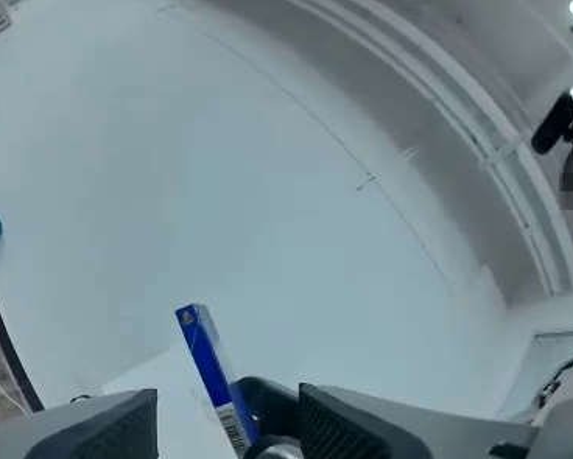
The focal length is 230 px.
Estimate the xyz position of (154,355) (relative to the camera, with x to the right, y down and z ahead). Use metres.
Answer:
(-0.531, 0.519, 0.789)

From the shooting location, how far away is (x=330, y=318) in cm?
104.2

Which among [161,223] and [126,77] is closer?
[161,223]

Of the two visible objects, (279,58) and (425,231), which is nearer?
(425,231)

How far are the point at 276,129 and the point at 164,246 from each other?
0.919 m

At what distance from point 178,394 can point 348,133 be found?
1.700 metres

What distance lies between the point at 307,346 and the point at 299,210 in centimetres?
64.3

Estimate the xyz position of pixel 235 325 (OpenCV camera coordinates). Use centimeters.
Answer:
(-20.3, 40.5, 92.6)

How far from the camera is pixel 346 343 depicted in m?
1.016

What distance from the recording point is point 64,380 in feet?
2.026

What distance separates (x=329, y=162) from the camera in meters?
1.382

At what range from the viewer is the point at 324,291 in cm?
108.3

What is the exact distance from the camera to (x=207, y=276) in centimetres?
97.7

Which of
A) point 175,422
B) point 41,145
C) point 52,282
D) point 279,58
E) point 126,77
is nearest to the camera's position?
point 175,422

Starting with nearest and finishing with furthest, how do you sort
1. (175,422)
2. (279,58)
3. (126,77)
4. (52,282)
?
(175,422), (52,282), (126,77), (279,58)

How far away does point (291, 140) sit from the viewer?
4.532ft

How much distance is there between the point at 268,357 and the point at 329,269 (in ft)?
1.598

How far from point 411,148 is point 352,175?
0.615m

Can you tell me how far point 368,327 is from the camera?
1.069 meters

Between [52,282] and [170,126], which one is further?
[170,126]

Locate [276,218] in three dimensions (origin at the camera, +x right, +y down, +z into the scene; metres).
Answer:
(-0.047, -0.053, 1.163)

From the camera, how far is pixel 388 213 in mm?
1353

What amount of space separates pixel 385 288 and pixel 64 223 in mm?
1669
